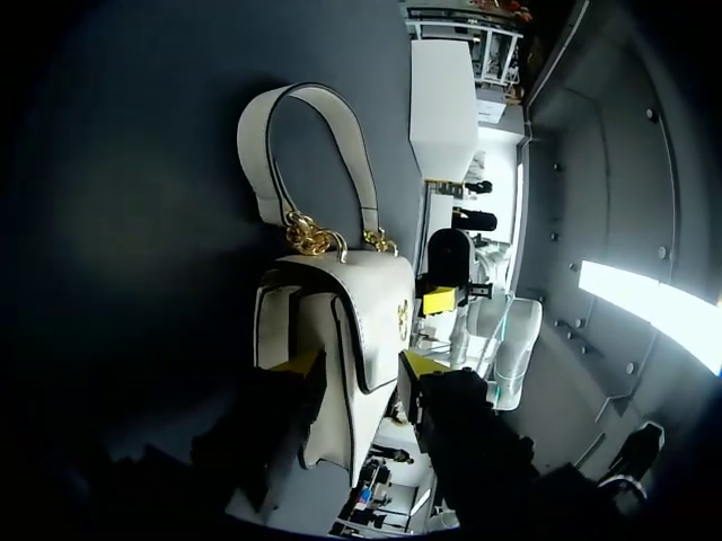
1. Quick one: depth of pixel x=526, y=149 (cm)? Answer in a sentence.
Relative to the camera, pixel x=526, y=149 sits at a depth of 398.4 cm.
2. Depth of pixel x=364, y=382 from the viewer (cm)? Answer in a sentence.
Looking through the camera, pixel x=364, y=382 is about 10.0 cm away.
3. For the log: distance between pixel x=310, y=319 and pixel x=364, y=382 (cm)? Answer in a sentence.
Pixel x=310, y=319 and pixel x=364, y=382 sit about 3.8 cm from each other.
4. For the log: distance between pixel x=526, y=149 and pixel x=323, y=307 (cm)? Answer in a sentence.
Going straight from pixel x=526, y=149 to pixel x=323, y=307 covers 609.1 cm.
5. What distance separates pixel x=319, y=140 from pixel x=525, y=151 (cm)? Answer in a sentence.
The distance of pixel x=319, y=140 from pixel x=525, y=151 is about 601.5 cm.
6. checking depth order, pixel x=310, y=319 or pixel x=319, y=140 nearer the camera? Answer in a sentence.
From the camera's viewpoint, the closer of pixel x=310, y=319 and pixel x=319, y=140 is pixel x=310, y=319.
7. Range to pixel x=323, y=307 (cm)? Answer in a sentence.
Along the camera's viewing axis, pixel x=323, y=307 is 9.8 cm out.
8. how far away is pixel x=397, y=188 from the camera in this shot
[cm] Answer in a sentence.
The depth of pixel x=397, y=188 is 41.1 cm.
